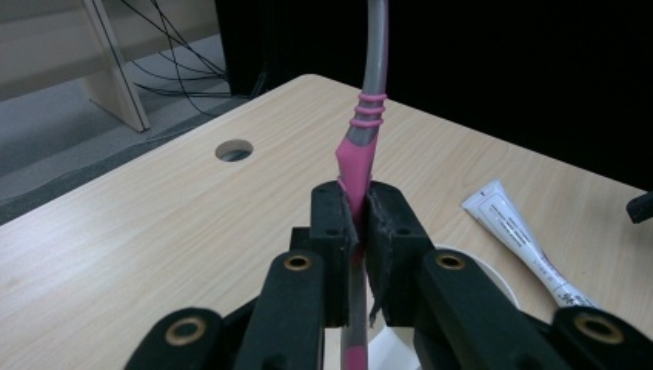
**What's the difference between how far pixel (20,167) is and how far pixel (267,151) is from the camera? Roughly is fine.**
95cm

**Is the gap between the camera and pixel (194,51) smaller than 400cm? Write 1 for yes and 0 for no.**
1

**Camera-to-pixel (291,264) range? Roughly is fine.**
7cm

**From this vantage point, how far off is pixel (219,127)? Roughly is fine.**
48cm

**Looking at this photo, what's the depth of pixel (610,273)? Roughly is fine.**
31cm

